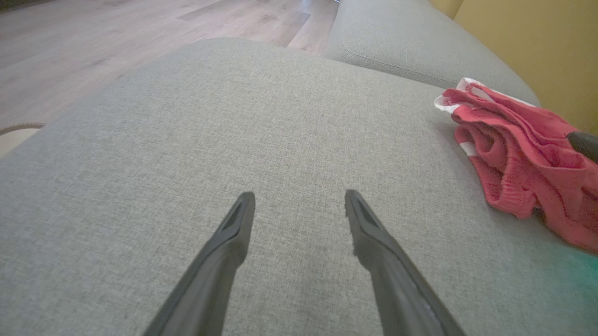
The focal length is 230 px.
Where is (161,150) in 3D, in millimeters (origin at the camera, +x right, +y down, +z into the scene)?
(-105, -21, 174)

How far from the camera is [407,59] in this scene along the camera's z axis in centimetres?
51.3

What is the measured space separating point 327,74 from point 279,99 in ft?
0.35

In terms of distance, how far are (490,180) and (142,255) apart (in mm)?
264

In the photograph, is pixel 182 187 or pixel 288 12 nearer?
pixel 182 187

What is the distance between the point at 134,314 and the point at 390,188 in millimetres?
179

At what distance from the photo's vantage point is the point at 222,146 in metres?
0.18

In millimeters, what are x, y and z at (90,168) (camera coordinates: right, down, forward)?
(-148, -7, 157)

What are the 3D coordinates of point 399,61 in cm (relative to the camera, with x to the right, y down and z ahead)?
(22.8, -26.6, 51.0)

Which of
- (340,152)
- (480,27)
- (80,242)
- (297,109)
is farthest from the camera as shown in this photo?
(480,27)

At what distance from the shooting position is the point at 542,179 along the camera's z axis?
156 millimetres

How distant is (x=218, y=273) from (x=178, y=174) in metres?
0.12

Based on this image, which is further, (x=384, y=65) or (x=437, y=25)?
(x=437, y=25)

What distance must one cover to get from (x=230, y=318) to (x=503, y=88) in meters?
0.71

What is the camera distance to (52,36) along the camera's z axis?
100.8cm

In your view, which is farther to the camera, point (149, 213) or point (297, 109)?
point (297, 109)

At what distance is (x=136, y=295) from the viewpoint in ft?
0.38

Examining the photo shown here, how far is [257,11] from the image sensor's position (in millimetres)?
1752

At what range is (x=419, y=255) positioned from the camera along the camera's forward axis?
0.15 meters

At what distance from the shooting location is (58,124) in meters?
0.19

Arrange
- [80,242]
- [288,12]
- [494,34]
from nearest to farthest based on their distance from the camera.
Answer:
[80,242] → [494,34] → [288,12]

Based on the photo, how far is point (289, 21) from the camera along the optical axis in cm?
172.7

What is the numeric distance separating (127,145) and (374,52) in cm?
52.9
